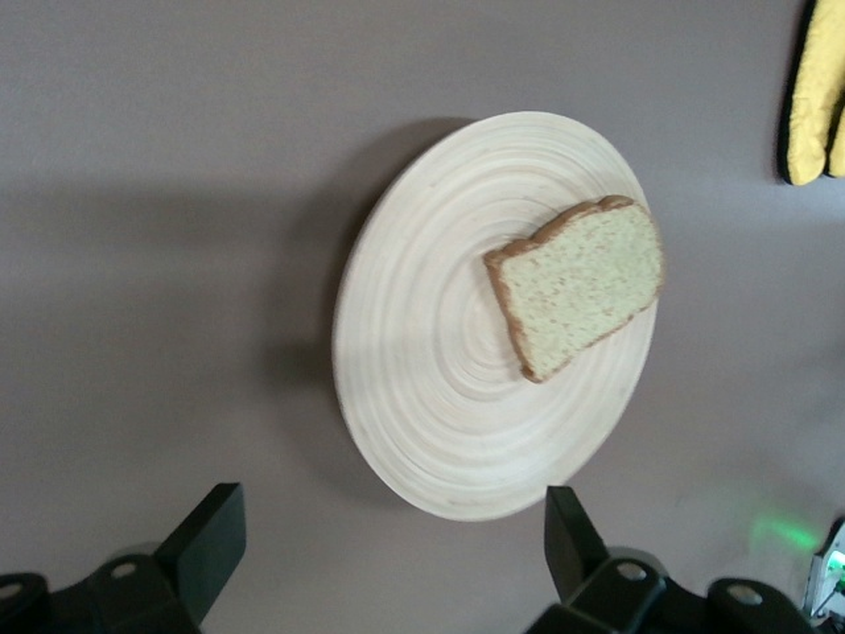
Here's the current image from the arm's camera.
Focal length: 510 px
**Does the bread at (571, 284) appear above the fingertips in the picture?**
yes

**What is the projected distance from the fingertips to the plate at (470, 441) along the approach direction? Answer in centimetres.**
about 24 centimetres

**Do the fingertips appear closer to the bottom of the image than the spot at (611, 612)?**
no

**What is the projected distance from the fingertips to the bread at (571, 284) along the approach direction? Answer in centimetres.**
about 25 centimetres

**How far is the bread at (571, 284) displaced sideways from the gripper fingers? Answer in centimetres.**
12 centimetres to the right

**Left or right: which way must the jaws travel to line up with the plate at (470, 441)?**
right

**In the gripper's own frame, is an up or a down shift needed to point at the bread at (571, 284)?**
up

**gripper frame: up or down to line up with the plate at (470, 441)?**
down

